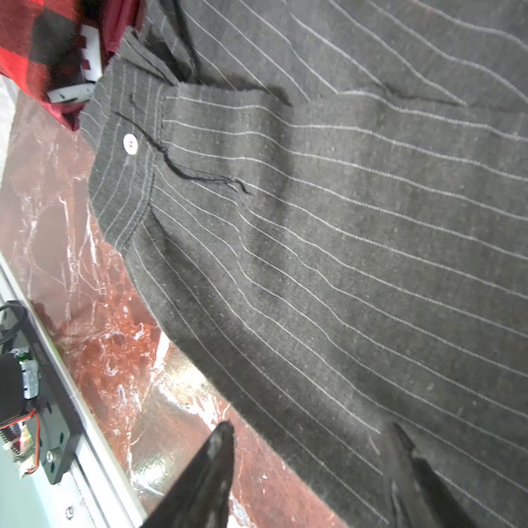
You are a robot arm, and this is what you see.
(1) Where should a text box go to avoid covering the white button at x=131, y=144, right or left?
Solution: right
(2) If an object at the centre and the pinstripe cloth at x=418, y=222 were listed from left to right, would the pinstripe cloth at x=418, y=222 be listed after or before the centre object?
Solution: after
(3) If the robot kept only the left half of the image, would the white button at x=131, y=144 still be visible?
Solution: yes
